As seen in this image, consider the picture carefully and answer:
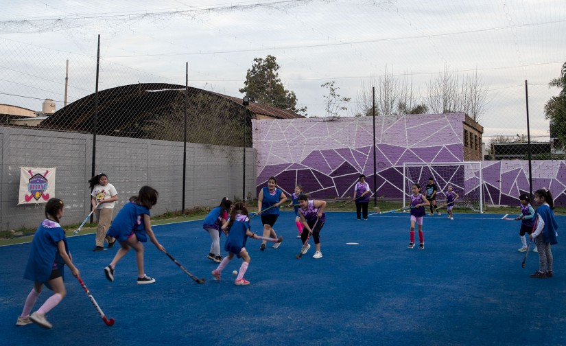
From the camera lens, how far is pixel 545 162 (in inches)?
1010

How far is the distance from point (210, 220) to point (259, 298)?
3.30 metres

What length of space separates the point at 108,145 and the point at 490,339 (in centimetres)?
1577

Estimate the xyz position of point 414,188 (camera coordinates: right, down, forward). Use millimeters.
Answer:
(3237, 381, 13563)

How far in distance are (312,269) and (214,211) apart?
7.40 ft

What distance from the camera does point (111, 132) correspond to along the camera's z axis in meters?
26.1

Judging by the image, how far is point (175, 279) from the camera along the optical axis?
898 cm

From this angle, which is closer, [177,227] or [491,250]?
[491,250]

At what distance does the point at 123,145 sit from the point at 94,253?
858 cm

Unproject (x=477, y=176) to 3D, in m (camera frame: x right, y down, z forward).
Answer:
(9.44, 0.15, 26.64)

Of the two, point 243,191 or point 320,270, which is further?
point 243,191

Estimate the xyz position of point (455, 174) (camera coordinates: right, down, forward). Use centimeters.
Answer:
(847, 8, 2704)

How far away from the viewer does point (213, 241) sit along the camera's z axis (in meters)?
10.7

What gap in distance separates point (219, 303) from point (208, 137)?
1903 centimetres

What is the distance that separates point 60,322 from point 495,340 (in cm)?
487

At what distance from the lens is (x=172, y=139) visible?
24.9 metres

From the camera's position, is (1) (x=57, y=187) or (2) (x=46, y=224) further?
(1) (x=57, y=187)

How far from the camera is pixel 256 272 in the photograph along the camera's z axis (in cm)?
966

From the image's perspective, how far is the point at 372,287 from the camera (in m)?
8.37

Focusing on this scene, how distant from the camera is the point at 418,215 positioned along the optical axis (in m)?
12.4

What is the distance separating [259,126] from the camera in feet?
101

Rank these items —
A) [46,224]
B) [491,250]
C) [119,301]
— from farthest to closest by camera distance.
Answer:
[491,250], [119,301], [46,224]

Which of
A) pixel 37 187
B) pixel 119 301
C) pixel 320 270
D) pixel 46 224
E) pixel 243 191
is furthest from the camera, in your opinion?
pixel 243 191
